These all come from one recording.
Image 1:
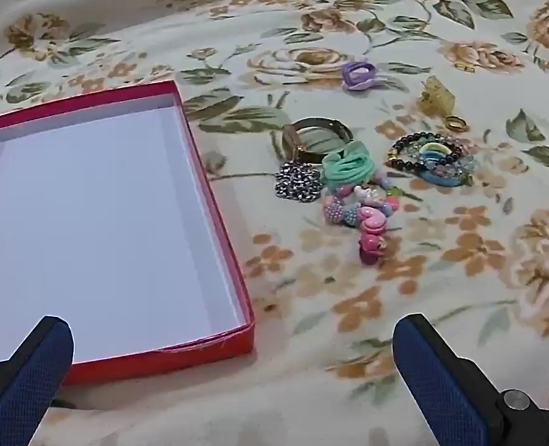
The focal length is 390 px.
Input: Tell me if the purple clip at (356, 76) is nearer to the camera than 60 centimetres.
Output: yes
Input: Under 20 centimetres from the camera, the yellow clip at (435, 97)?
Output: no
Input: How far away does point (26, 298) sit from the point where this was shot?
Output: 21.0 centimetres
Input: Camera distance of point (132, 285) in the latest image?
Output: 22.7 centimetres
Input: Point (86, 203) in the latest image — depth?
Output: 27.5 centimetres
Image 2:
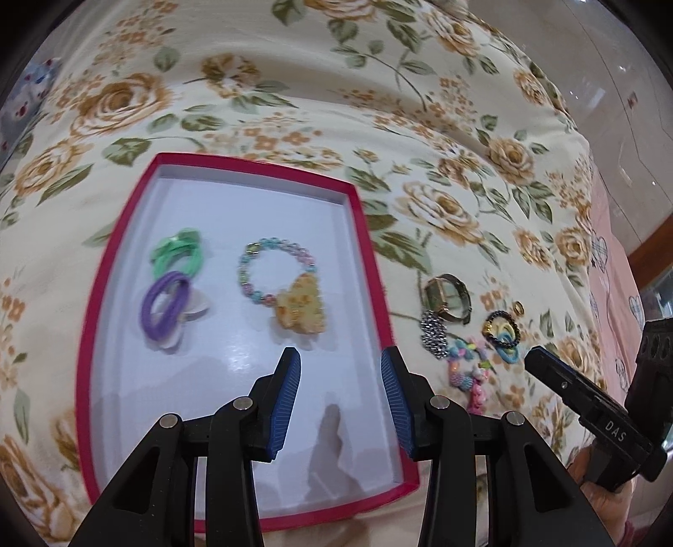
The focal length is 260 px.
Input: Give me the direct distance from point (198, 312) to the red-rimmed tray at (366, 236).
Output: 15.7 centimetres
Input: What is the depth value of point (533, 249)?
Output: 44.1 centimetres
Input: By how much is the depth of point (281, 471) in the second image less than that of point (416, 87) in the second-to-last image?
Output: 26.2 centimetres
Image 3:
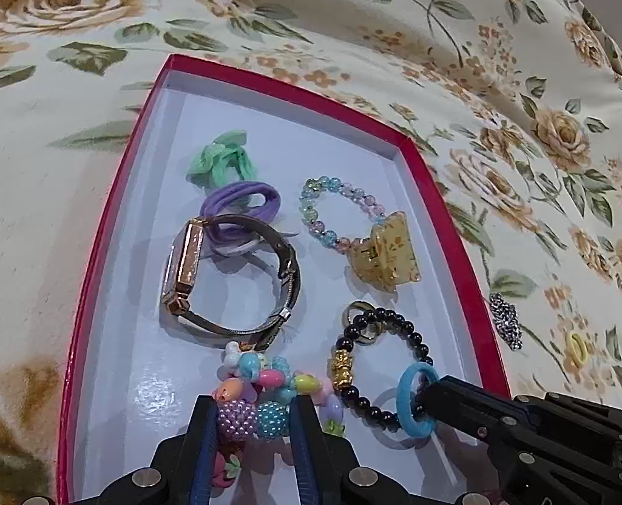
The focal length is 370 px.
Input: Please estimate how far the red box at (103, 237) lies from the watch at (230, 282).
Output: 6.5 centimetres
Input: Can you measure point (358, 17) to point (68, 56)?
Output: 37.7 centimetres
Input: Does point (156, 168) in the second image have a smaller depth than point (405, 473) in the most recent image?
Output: no
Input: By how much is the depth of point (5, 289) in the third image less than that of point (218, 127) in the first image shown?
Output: 23.3 centimetres
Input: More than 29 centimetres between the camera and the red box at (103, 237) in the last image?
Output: no
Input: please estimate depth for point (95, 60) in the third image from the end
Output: 47.2 centimetres
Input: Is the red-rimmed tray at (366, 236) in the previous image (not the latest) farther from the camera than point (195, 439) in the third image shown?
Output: yes
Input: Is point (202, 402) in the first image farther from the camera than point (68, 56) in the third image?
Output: no
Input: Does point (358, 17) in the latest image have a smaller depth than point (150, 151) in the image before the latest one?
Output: no
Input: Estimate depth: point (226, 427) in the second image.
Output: 6.4 centimetres
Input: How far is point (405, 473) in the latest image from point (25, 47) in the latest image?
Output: 46.3 centimetres
